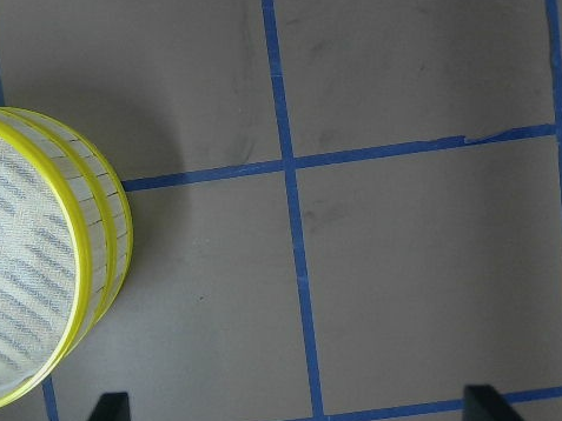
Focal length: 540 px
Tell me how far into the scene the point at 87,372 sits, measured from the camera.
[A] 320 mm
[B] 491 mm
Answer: B
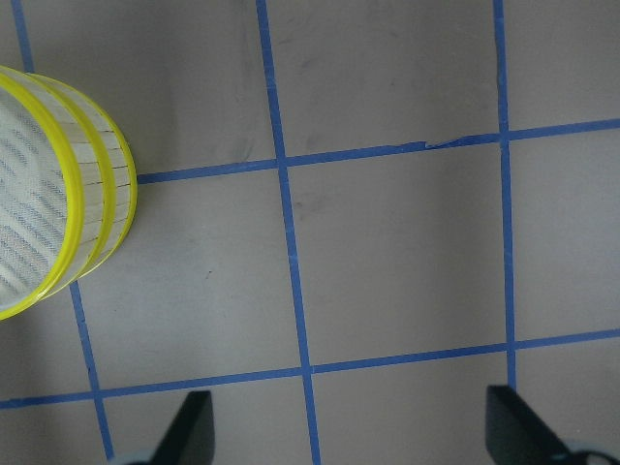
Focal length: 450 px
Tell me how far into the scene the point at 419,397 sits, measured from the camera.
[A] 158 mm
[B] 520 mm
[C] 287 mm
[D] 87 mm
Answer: B
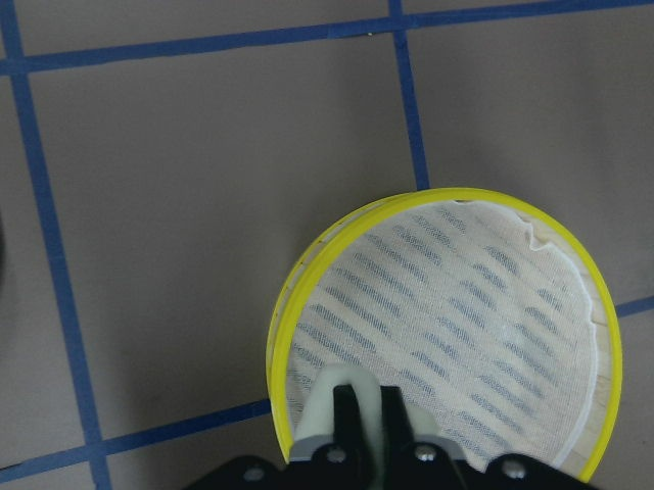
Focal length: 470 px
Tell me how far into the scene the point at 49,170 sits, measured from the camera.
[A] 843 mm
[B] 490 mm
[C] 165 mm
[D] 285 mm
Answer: D
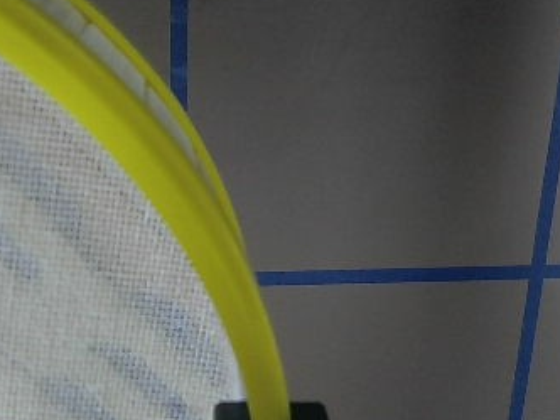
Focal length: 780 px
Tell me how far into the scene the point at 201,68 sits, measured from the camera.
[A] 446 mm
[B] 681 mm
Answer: A
